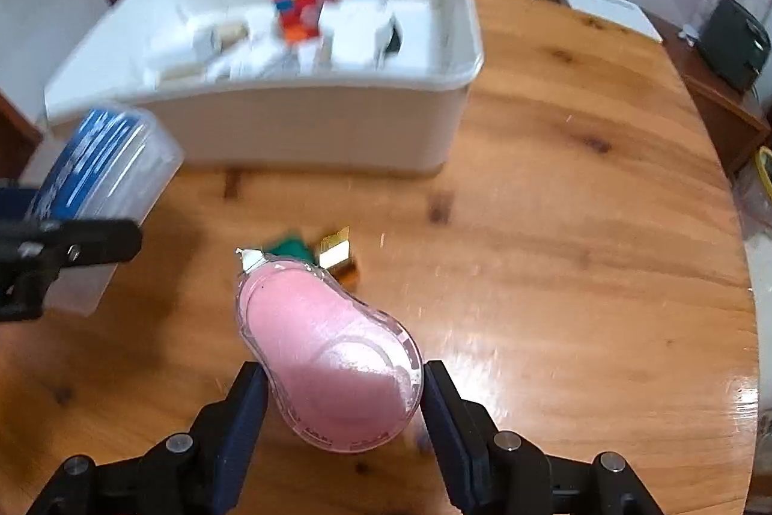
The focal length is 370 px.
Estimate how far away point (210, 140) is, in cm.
19.9
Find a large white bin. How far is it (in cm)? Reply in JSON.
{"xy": [393, 116], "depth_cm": 16.0}
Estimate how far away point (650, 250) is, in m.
0.18
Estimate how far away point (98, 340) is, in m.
0.21
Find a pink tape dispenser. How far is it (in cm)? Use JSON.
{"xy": [343, 366], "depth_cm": 10.5}
